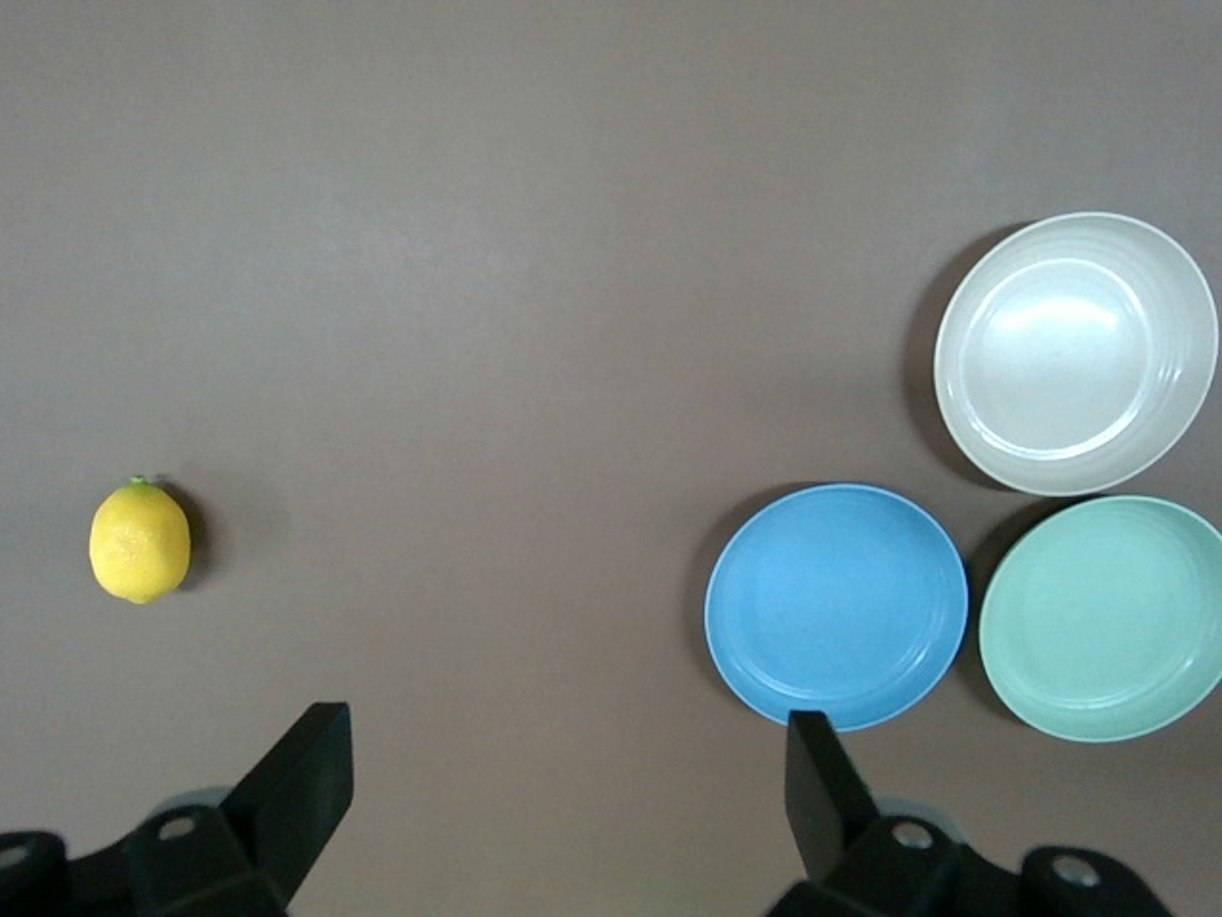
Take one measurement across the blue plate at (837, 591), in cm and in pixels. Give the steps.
Real span ≈ 19.3 cm
Opposite edges: (709, 589), (965, 620)
Apparent span = √((965 − 709)² + (620 − 589)²) = 258 px
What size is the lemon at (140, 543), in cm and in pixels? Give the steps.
Real span ≈ 9.1 cm
Opposite edges: (140, 478), (140, 602)
Apparent span = 602 − 478 = 124 px
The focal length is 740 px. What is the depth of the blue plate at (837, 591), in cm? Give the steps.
Distance = focal length × real span ÷ apparent span = 740 × 19.3 ÷ 258 = 55.4 cm
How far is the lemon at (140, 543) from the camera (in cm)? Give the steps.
Distance = focal length × real span ÷ apparent span = 740 × 9.1 ÷ 124 = 54.3 cm
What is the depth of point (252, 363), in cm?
54.9
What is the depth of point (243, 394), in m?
0.554
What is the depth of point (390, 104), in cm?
51.1
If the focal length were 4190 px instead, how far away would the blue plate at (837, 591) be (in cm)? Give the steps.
Distance = focal length × real span ÷ apparent span = 4190 × 19.3 ÷ 258 = 313.4 cm
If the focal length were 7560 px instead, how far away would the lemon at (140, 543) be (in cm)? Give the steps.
Distance = focal length × real span ÷ apparent span = 7560 × 9.1 ÷ 124 = 554.8 cm
